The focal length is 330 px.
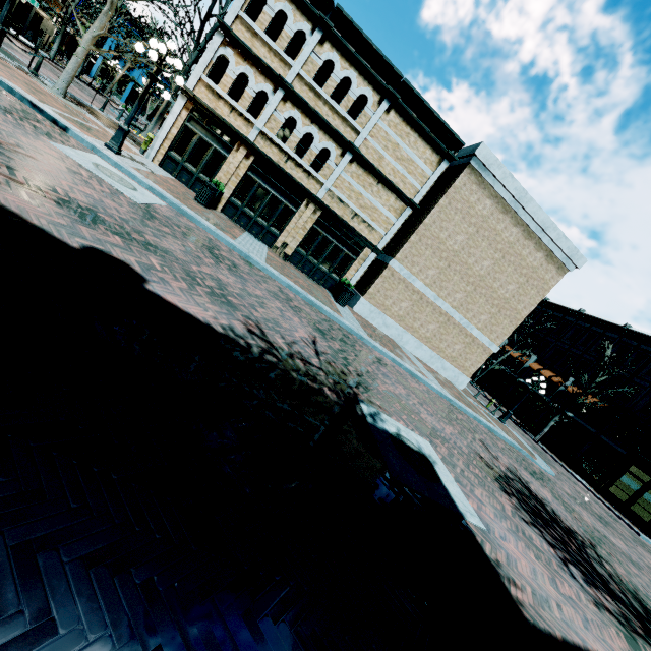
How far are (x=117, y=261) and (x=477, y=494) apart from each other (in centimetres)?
725

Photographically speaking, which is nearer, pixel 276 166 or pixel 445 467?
pixel 445 467

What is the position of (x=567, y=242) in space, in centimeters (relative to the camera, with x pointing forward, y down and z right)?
(1842, -469, 1367)

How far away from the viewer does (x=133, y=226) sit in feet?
20.0

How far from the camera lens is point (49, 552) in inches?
59.6

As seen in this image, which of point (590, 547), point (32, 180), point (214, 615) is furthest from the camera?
point (590, 547)

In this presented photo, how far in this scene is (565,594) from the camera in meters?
4.99

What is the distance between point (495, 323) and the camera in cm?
1986

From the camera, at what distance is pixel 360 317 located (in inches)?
682

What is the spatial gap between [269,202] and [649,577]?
2013 cm

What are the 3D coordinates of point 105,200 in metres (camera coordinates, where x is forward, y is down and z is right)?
(6.25, -2.39, -4.23)

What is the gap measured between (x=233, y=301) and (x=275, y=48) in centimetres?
1340

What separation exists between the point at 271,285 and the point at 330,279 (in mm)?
8088

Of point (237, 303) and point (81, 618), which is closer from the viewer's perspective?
point (81, 618)

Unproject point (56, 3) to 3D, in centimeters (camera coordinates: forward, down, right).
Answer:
(2964, -2932, -2450)

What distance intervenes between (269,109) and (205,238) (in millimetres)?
8641

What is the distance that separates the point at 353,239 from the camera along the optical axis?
55.8 ft

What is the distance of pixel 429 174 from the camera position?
643 inches

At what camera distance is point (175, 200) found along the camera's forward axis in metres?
10.2

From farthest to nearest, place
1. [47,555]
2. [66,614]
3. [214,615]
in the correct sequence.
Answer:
[214,615], [47,555], [66,614]

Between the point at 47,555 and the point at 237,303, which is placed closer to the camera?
the point at 47,555

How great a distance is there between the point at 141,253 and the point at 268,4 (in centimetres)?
1426

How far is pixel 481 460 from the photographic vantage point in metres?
8.79
